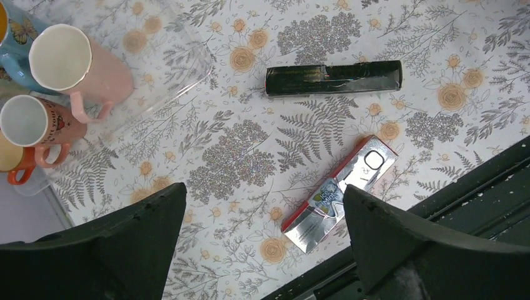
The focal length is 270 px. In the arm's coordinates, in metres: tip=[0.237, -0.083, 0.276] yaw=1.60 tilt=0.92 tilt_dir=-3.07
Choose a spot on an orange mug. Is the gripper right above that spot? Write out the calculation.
Orange mug: at (12, 164)
Where the gripper would land: (275, 172)
Offset right in the image ~ -0.384 m
Offset up in the image ~ 0.011 m
Image right, in the arm's axes = (cos(yaw), sin(yaw)) = (cos(1.60), sin(1.60)) = (-0.029, 1.000)
Image up, in the arm's axes = (-sin(yaw), cos(yaw)) = (-1.000, -0.029)
Move = offset right * image right + offset up * image up = -0.384 * (-0.029, 1.000) + 0.011 * (-1.000, -0.029) = (0.000, -0.384) m
Target = tip + move = (0.237, -0.083) + (0.000, -0.384) = (0.237, -0.467) m
Length of the move = sqrt(0.000**2 + (-0.384)**2) = 0.384 m
Lined up (within 0.02 m)? 0.384 >= 0.02, so no
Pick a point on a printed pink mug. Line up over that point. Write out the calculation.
Printed pink mug: at (37, 122)
Where the gripper would land: (275, 172)
Offset right in the image ~ -0.332 m
Offset up in the image ~ 0.069 m
Image right, in the arm's axes = (cos(yaw), sin(yaw)) = (cos(1.60), sin(1.60)) = (-0.029, 1.000)
Image up, in the arm's axes = (-sin(yaw), cos(yaw)) = (-1.000, -0.029)
Move = offset right * image right + offset up * image up = -0.332 * (-0.029, 1.000) + 0.069 * (-1.000, -0.029) = (-0.059, -0.334) m
Target = tip + move = (0.237, -0.083) + (-0.059, -0.334) = (0.178, -0.417) m
Length of the move = sqrt((-0.059)**2 + (-0.334)**2) = 0.339 m
Lined up to begin with (within 0.02 m)? 0.339 >= 0.02, so no
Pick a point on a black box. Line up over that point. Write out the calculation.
Black box: at (332, 78)
Where the gripper would land: (275, 172)
Offset right in the image ~ 0.079 m
Offset up in the image ~ 0.130 m
Image right, in the arm's axes = (cos(yaw), sin(yaw)) = (cos(1.60), sin(1.60)) = (-0.029, 1.000)
Image up, in the arm's axes = (-sin(yaw), cos(yaw)) = (-1.000, -0.029)
Move = offset right * image right + offset up * image up = 0.079 * (-0.029, 1.000) + 0.130 * (-1.000, -0.029) = (-0.132, 0.075) m
Target = tip + move = (0.237, -0.083) + (-0.132, 0.075) = (0.105, -0.008) m
Length of the move = sqrt((-0.132)**2 + 0.075**2) = 0.152 m
Lined up to begin with (within 0.02 m)? 0.152 >= 0.02, so no
